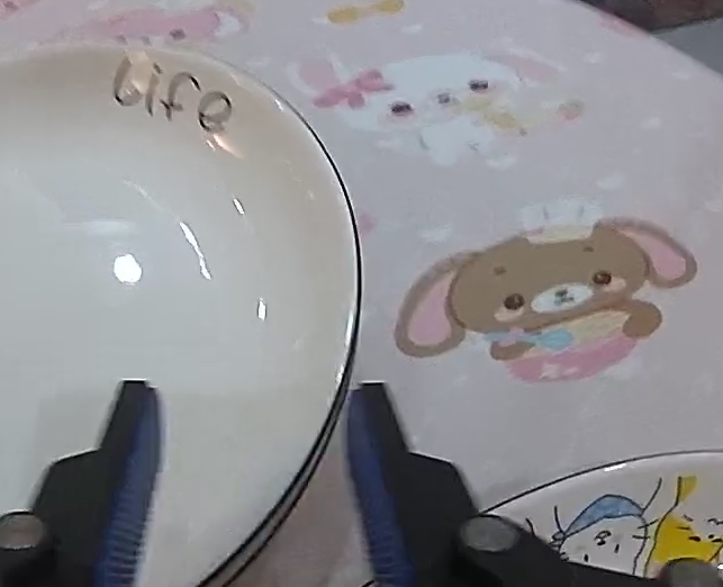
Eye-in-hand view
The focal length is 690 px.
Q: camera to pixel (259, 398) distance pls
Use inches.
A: 6.6 inches
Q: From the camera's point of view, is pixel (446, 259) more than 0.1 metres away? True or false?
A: true
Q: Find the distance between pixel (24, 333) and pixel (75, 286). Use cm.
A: 2.2 centimetres
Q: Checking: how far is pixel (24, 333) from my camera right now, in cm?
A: 19.1 centimetres
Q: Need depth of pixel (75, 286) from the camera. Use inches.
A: 7.8 inches
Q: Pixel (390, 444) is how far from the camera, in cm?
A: 10.2 centimetres
